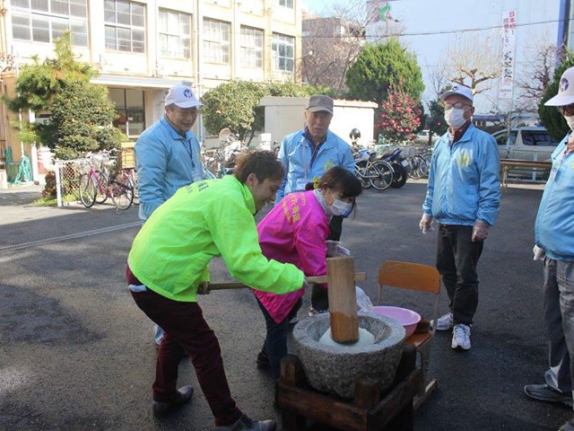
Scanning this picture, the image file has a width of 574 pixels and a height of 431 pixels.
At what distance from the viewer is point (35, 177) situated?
16.8 m

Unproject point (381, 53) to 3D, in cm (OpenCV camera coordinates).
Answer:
(451, -772, 2551)

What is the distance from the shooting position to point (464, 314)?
406 cm

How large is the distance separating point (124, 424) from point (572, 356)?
2.54m

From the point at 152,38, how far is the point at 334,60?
46.6 ft

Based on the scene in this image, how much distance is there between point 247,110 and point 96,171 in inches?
477

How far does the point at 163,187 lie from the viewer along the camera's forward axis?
3.88 metres

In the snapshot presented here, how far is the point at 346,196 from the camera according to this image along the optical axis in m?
3.05

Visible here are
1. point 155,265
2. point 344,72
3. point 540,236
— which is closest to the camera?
point 155,265

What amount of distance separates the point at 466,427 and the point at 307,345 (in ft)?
4.09

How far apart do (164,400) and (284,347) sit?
2.55ft

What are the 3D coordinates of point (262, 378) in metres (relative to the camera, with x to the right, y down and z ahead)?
(-0.17, 1.12, 3.68)

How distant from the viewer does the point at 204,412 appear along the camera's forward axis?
10.6ft

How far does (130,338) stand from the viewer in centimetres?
437

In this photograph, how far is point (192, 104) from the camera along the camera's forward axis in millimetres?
3820

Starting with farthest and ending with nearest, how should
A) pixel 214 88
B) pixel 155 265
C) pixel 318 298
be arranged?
pixel 214 88 > pixel 318 298 > pixel 155 265

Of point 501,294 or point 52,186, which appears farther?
point 52,186

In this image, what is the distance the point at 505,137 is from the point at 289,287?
56.3ft

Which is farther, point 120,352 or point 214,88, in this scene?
point 214,88

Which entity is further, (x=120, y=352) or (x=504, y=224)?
(x=504, y=224)

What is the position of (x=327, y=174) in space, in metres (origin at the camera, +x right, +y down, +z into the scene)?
(0.24, -0.24, 3.10)

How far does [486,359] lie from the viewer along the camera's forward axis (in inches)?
154

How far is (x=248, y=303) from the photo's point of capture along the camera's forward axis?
5.18 metres
